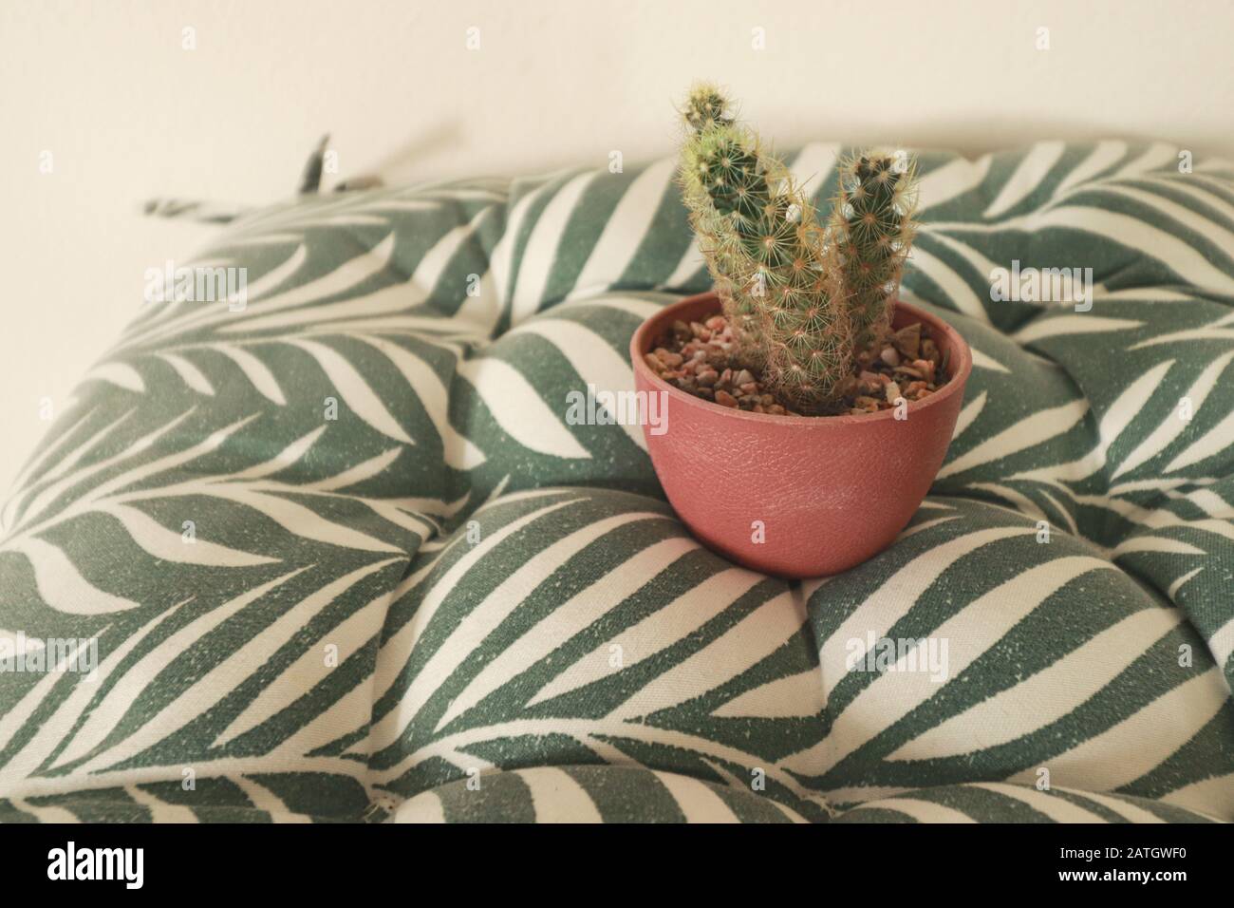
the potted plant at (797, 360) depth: 32.2 centimetres
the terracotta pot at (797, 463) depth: 32.2 centimetres
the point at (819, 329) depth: 31.5 centimetres
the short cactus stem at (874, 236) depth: 32.2 centimetres
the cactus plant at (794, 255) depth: 30.6 centimetres
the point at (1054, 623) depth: 32.5 centimetres
